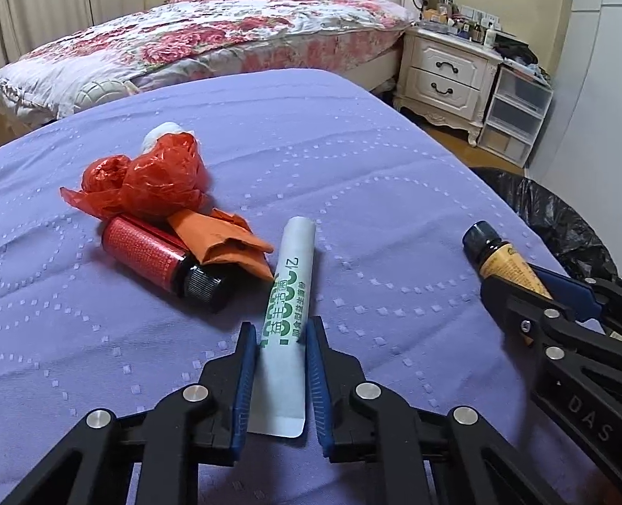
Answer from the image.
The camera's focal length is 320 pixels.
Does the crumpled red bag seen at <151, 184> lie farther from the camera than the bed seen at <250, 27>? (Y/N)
N
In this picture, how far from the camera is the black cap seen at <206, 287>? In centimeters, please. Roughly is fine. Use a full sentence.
In camera coordinates, the black cap seen at <206, 287> has a depth of 12 cm.
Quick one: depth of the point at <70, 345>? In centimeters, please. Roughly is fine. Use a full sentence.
From the viewpoint of this photo, the point at <70, 345> is 11 cm away.
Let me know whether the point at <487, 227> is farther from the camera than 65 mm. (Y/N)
Y
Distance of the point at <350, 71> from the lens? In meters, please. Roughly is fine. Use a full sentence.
The camera sees the point at <350, 71> at a depth of 1.09 m.
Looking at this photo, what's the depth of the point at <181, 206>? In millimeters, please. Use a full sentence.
The camera sees the point at <181, 206> at a depth of 148 mm.
